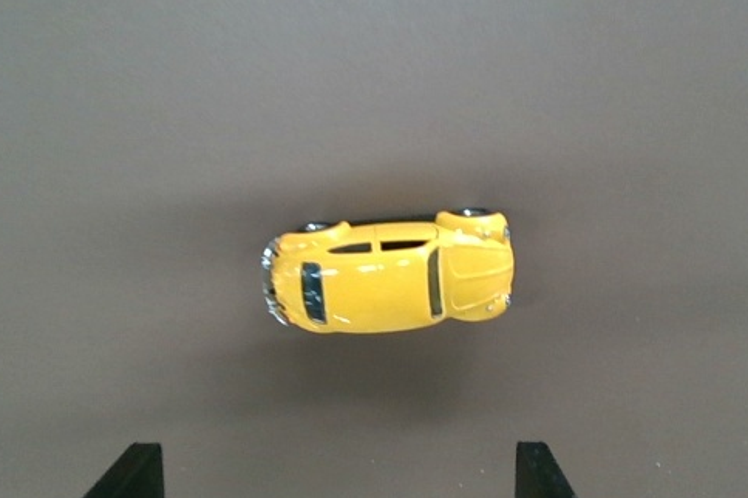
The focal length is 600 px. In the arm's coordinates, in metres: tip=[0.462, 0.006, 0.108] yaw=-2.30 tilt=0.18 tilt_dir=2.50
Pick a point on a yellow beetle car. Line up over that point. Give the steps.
Yellow beetle car: pixel (385, 274)
Where the gripper would land: (349, 325)
Offset right in the picture ≈ 0.015 m
Offset up in the picture ≈ 0.022 m
Picture right, in the arm's axes = (cos(yaw), sin(yaw)) = (cos(-2.30), sin(-2.30)) = (-0.666, -0.746)
Picture up, in the arm's axes = (-sin(yaw), cos(yaw)) = (0.746, -0.666)
Move = offset right × picture right + offset up × picture up = 0.015 × (-0.666, -0.746) + 0.022 × (0.746, -0.666) = (0.006, -0.026) m
Target = tip + move = (0.462, 0.006) + (0.006, -0.026) = (0.468, -0.020) m
Distance to move = √(0.006² + (-0.026)²) = 0.027 m
Lined up before the move (within 0.02 m)? 0.027 ≥ 0.02, so no
